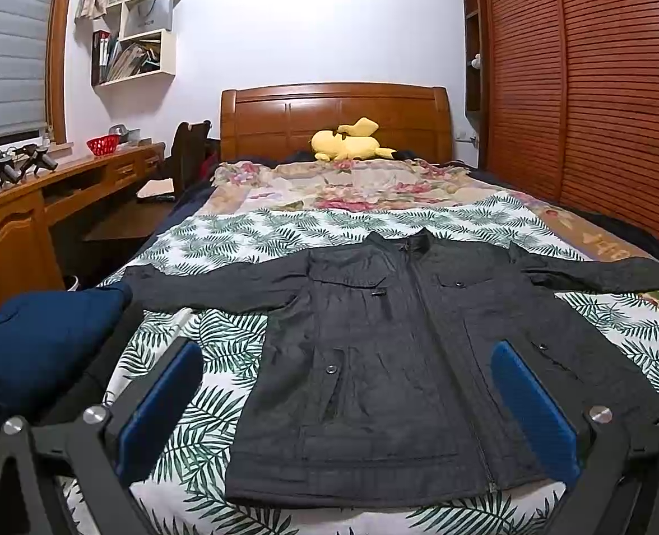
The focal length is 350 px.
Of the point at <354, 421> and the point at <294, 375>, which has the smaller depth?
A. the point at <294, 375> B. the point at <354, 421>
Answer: B
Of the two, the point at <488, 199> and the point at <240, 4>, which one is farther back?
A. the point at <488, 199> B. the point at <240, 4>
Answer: B
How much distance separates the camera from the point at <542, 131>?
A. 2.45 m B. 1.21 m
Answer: B
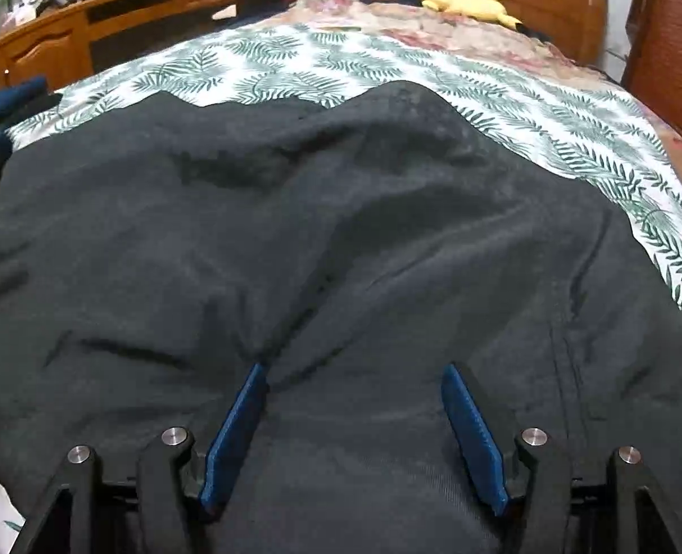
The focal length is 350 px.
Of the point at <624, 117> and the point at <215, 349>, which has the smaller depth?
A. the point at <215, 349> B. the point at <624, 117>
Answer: A
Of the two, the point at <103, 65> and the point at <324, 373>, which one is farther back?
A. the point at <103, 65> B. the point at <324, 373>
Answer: A
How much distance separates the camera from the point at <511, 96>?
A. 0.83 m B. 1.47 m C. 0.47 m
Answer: C
